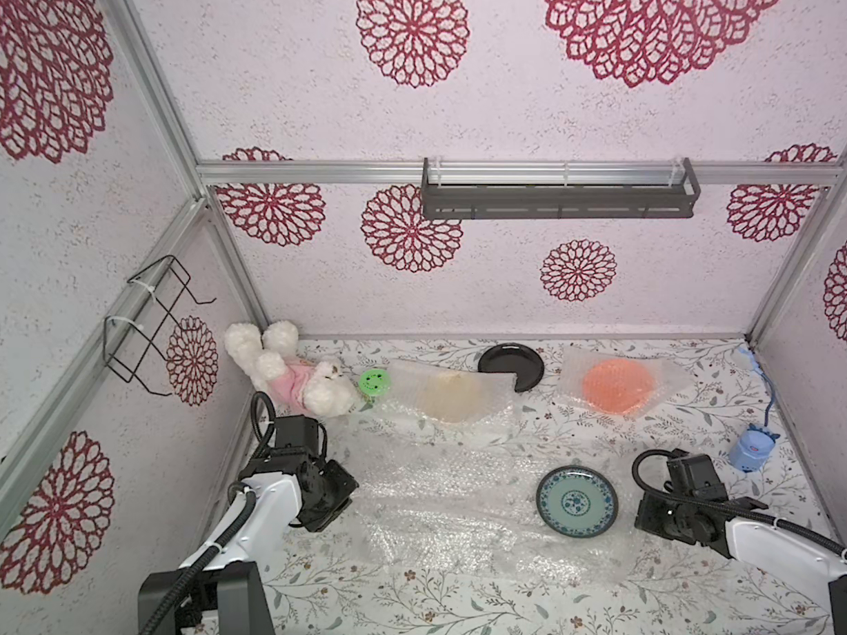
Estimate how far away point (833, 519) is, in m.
0.995
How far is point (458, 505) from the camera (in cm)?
95.5
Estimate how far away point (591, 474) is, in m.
0.985
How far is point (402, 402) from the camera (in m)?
1.056
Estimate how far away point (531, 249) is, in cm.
110.2
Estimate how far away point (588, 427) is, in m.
1.078
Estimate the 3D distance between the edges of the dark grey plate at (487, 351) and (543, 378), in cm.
14.1
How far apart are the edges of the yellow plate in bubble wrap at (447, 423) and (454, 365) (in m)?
0.157
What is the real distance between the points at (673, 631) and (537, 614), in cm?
21.7
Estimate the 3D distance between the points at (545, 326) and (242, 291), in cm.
69.7
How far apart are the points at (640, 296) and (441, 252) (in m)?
0.472
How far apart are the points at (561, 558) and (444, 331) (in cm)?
62.7
